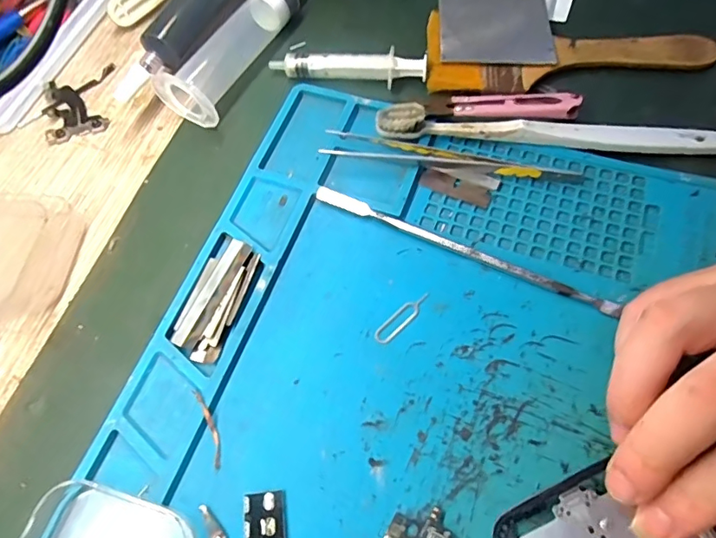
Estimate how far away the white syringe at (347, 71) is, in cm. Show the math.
Opposite edges: (268, 67), (426, 58)
Actual size ≈ 9.4 cm
Size in the image = √((426 − 268)² + (67 − 58)²) = 158 px
Focal length ≈ 500 px
Distance from the camera = focal length × actual size ÷ size in the image = 500 × 9.4 ÷ 158 = 29.7 cm
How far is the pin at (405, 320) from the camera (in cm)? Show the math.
Opposite edges: (376, 341), (428, 294)
Actual size ≈ 3.2 cm
Size in the image = √((428 − 376)² + (341 − 294)²) = 70 px
Distance from the camera = focal length × actual size ÷ size in the image = 500 × 3.2 ÷ 70 = 22.9 cm
